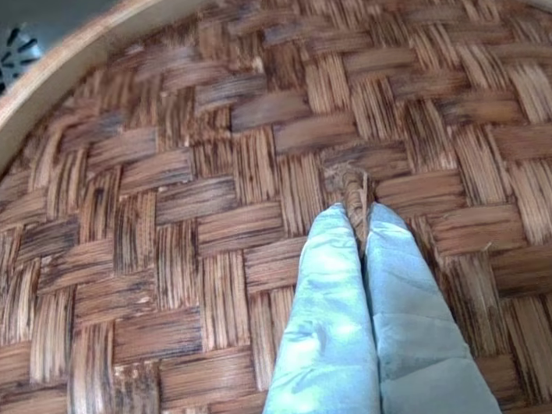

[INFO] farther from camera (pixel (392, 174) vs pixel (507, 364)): Pixel (392, 174).
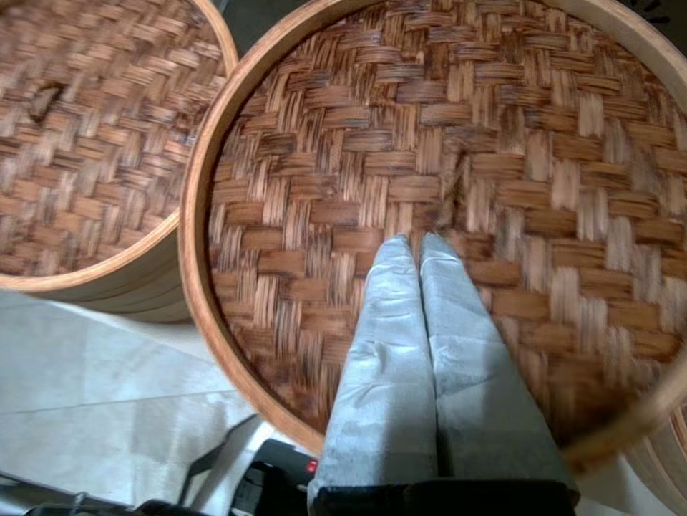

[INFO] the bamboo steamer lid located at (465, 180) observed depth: 23.6 cm.
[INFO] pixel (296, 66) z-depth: 27.7 cm.
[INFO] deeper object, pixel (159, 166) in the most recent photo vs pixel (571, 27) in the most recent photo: Pixel (159, 166) in the most recent photo.
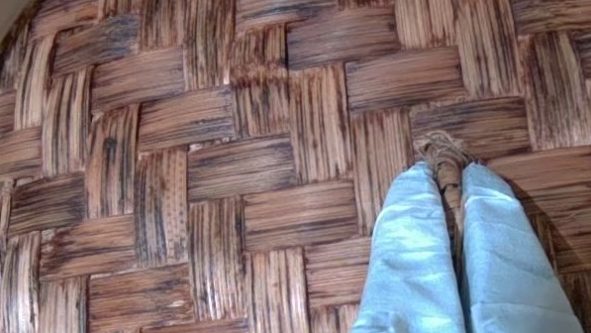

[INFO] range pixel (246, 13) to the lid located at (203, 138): 3.2 cm.
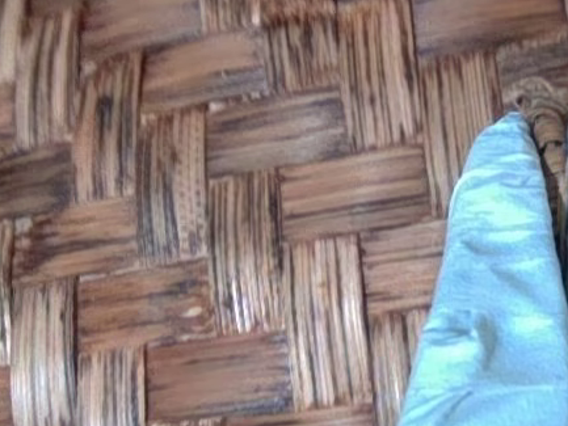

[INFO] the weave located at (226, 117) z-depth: 15.3 cm.
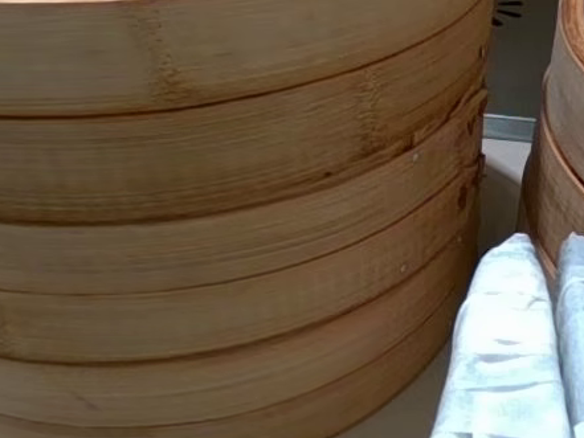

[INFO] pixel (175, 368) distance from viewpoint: 30.0 cm.
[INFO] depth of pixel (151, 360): 29.7 cm.
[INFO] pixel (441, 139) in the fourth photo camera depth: 13.8 cm.
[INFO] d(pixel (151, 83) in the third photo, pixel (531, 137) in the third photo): 9.0 cm.
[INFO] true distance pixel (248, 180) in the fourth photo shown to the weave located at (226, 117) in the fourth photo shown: 1.2 cm.
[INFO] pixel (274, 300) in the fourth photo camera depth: 14.3 cm.
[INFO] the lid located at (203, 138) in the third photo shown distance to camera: 15.3 cm.
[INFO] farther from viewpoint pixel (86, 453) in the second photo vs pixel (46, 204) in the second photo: Pixel (86, 453) in the second photo.
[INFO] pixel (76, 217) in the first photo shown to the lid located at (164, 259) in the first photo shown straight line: 3.7 cm.
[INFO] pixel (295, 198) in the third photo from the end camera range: 14.2 cm.
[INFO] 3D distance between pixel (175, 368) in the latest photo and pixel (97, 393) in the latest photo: 2.7 cm.
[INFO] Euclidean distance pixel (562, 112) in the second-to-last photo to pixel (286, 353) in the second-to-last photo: 5.9 cm.
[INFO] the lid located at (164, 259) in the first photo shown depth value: 16.5 cm.
